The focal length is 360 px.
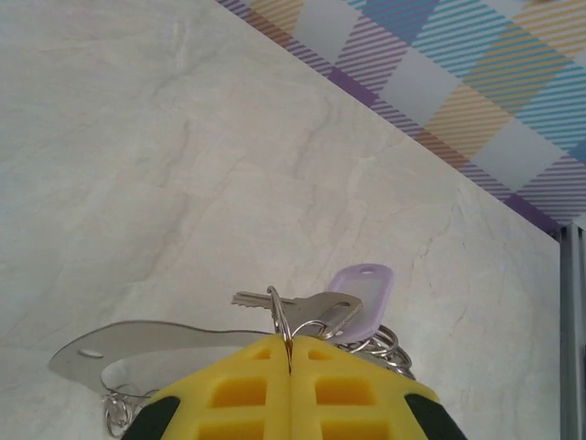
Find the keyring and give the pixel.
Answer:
(276, 312)

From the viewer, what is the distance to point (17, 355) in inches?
8.45

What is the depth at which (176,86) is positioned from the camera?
1.315ft

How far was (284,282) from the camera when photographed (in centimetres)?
30.7

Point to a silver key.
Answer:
(307, 307)

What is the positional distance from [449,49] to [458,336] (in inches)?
15.09

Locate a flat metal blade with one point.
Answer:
(147,342)

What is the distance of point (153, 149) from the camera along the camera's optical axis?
339 millimetres

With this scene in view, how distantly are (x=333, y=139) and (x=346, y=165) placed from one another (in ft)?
0.138

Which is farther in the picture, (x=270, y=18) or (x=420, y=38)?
(x=270, y=18)

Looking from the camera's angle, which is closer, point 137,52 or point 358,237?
point 358,237

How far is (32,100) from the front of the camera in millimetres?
323

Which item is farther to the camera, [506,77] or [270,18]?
[270,18]

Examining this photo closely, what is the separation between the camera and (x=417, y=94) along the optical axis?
54.7cm

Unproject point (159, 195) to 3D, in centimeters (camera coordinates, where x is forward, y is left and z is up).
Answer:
(31.3, 11.2, 2.2)

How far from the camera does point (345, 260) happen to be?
34.4 cm

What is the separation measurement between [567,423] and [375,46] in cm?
50.9

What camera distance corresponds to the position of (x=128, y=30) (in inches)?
16.84

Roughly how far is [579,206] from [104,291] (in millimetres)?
623

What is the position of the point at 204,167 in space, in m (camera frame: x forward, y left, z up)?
(0.349, 0.081, 0.052)
